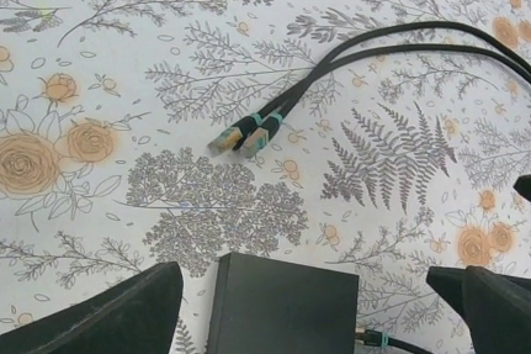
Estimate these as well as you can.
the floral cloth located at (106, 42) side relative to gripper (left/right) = left
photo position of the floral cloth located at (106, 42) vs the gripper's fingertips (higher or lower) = higher
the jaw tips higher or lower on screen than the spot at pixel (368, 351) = higher
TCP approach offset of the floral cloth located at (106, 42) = 8.7 in
